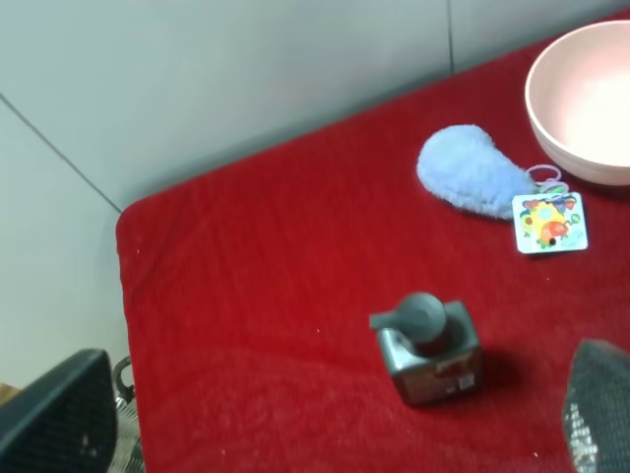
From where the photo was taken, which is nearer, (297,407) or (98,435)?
(98,435)

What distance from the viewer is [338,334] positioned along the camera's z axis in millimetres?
507

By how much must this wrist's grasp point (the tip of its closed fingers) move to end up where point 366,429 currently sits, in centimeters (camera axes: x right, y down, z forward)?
(3.2, 11.7, 34.0)

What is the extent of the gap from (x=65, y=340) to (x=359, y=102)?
1.629 ft

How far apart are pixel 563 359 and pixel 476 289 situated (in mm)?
84

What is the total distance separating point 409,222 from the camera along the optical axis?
543mm

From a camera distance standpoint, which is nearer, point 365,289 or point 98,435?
point 98,435

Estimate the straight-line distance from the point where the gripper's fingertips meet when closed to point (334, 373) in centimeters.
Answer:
37.6

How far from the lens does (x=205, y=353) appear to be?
52.4 cm

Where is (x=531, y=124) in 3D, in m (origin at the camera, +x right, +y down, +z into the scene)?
(0.198, -0.107, 0.567)

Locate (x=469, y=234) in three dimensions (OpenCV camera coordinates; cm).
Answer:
(13.0, -0.4, 52.3)

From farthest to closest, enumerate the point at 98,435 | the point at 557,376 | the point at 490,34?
1. the point at 490,34
2. the point at 557,376
3. the point at 98,435

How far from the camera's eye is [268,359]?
1.671 ft

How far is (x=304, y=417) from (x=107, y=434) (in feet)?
1.223

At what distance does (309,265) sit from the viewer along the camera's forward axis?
54.5cm

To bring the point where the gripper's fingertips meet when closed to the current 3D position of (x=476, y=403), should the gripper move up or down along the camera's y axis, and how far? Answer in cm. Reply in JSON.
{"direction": "down", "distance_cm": 9.5}

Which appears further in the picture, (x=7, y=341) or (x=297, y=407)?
(x=7, y=341)

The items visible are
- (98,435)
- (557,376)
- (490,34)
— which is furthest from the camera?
(490,34)

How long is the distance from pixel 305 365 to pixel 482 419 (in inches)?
5.74

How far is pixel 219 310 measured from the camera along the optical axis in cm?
54.2

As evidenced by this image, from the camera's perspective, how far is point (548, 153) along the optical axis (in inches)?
20.08

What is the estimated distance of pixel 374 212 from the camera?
0.557 metres

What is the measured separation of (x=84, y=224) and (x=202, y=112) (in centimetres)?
18.5

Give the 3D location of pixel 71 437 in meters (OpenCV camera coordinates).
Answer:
(-0.044, 0.035, 0.106)

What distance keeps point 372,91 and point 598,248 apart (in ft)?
0.884

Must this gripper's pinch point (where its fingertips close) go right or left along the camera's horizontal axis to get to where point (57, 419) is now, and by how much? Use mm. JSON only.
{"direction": "left", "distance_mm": 48}

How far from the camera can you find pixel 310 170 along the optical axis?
59.7cm
